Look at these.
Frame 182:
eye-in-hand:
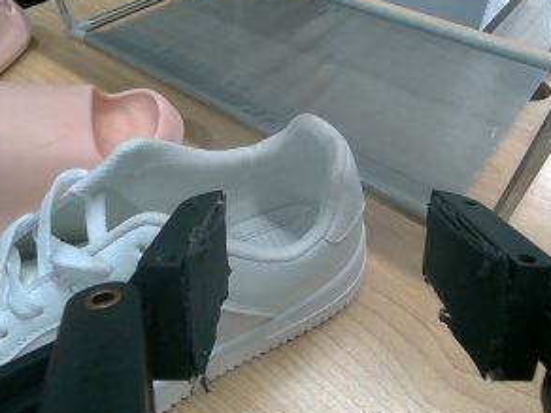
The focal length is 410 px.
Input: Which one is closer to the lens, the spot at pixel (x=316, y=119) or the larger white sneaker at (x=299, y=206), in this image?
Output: the spot at pixel (x=316, y=119)
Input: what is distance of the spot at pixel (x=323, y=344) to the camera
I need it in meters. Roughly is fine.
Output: 0.23 m
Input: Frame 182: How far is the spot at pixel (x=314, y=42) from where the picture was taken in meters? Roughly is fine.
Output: 0.44 m
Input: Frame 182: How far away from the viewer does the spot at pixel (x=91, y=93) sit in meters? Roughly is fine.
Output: 0.30 m
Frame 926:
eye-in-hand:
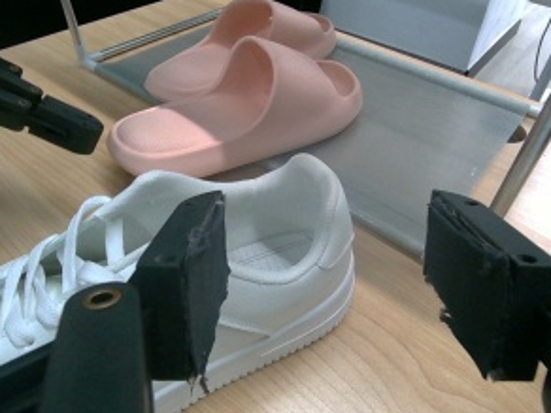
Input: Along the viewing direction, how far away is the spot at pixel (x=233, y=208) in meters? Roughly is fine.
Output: 0.25 m
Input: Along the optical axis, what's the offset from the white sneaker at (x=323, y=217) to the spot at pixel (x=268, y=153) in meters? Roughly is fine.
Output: 0.16 m
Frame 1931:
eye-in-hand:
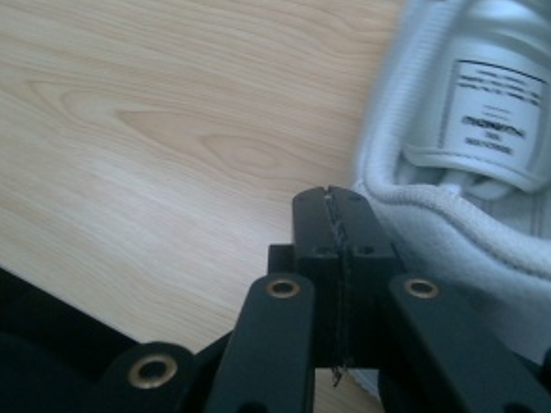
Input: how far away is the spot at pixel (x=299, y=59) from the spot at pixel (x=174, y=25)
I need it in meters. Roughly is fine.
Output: 0.09 m
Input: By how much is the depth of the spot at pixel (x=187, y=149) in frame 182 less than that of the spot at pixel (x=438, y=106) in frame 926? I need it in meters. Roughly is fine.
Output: 0.24 m
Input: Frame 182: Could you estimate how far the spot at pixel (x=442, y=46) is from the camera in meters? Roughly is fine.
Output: 0.42 m
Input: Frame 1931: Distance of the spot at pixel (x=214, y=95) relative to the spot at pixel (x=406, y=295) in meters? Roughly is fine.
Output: 0.20 m
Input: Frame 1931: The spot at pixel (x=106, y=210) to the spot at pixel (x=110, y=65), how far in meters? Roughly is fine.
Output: 0.11 m
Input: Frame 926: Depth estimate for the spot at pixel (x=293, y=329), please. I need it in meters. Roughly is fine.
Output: 0.23 m
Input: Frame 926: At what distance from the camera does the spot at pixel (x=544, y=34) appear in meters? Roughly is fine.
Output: 2.05 m
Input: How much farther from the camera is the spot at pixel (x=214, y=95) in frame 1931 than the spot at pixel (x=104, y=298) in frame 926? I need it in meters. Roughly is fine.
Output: 0.17 m
